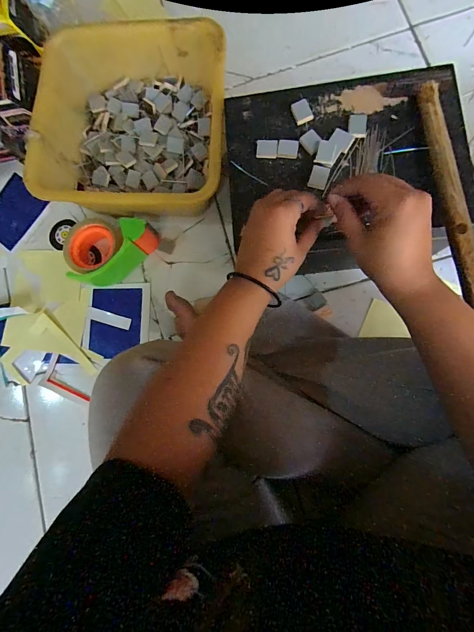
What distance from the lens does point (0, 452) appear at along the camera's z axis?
1.670ft

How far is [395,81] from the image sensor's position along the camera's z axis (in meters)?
0.364

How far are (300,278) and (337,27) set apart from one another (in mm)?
448

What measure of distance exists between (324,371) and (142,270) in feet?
1.116

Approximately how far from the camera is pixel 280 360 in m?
0.400

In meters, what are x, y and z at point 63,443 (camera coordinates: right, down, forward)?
(-0.298, 0.220, 0.521)

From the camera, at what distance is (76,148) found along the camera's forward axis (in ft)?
1.592

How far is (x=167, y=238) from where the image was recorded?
0.515 meters

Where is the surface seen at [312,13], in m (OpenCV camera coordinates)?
(0.128, -0.513, 0.514)

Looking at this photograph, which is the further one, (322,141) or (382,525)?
(322,141)

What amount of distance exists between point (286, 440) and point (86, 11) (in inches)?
33.07

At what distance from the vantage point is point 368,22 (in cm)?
52.6

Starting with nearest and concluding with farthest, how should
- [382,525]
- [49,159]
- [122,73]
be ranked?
[382,525] → [49,159] → [122,73]

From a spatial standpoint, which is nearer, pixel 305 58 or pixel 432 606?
pixel 432 606

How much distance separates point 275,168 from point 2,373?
0.551 meters

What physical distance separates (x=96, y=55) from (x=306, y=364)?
562 millimetres

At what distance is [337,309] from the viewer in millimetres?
468

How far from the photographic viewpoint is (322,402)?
375 mm

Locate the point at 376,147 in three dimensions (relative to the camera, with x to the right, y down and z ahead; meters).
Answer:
(0.165, -0.200, 0.359)

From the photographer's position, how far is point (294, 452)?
0.366 meters

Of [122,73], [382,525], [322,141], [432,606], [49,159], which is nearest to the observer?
[432,606]

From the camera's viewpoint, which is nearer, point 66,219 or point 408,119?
point 408,119

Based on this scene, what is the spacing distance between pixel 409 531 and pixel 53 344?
0.554m
